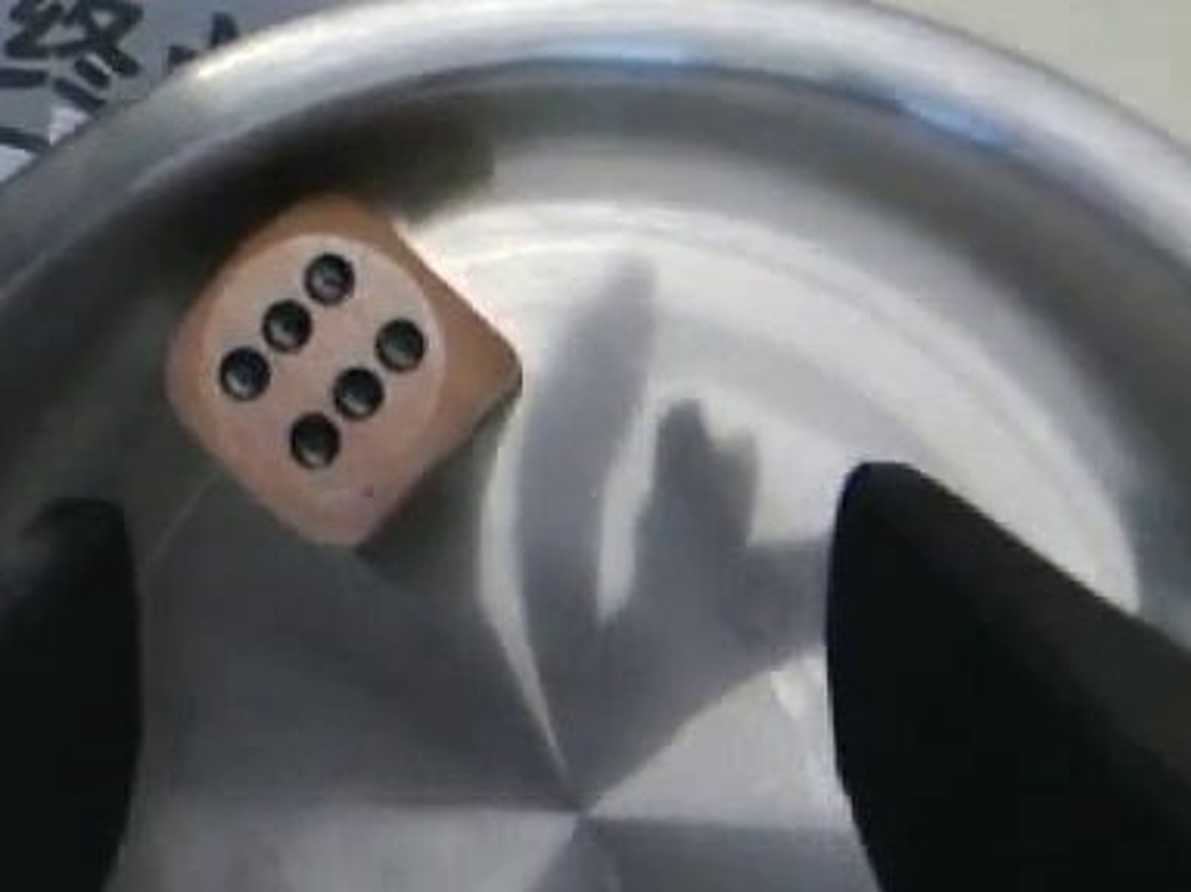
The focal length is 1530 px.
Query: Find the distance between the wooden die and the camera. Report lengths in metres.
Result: 0.155 meters
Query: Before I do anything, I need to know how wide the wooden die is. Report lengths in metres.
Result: 0.030 meters
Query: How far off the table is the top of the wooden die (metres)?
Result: 0.031 meters
